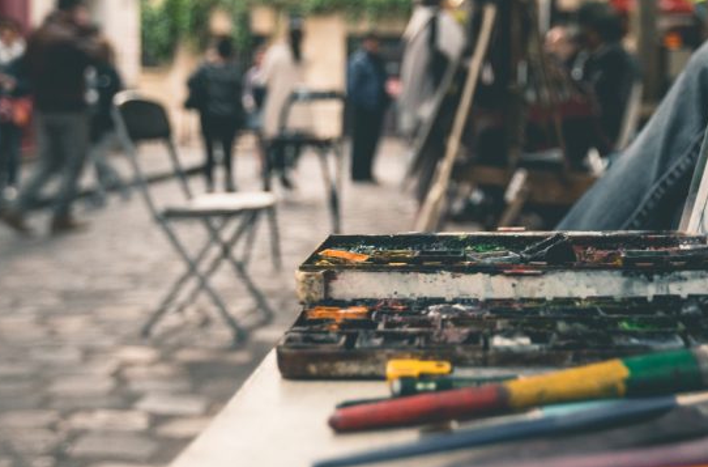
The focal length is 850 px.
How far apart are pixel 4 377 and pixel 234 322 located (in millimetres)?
1103

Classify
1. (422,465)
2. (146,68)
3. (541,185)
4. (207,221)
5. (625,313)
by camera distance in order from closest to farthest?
(422,465), (625,313), (541,185), (207,221), (146,68)

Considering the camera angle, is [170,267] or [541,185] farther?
[170,267]

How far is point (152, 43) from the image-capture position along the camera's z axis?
28.0m

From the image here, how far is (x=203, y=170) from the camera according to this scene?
13.1 metres

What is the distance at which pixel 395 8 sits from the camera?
2734 centimetres

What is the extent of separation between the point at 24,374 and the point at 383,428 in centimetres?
361

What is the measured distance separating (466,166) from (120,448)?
1.72 m

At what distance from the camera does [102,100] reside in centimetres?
975

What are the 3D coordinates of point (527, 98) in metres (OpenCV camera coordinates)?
(0.84, -0.65, 4.02)

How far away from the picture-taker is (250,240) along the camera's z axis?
5424mm

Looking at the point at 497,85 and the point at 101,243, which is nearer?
the point at 497,85

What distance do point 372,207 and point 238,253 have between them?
2.60 meters

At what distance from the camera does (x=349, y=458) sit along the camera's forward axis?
761mm

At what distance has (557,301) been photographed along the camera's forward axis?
3.54 ft

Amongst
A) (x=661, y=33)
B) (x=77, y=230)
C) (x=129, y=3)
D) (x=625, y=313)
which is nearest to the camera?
(x=625, y=313)

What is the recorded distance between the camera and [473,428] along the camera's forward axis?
81cm

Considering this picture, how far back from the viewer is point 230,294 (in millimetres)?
5616

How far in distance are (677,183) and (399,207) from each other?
7517mm

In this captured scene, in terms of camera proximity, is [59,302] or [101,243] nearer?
[59,302]

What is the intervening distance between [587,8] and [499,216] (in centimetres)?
340

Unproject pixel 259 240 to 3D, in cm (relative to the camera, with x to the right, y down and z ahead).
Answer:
(-82, 5, 758)

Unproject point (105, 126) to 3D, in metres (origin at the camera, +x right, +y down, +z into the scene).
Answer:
(-2.80, -1.23, 9.90)
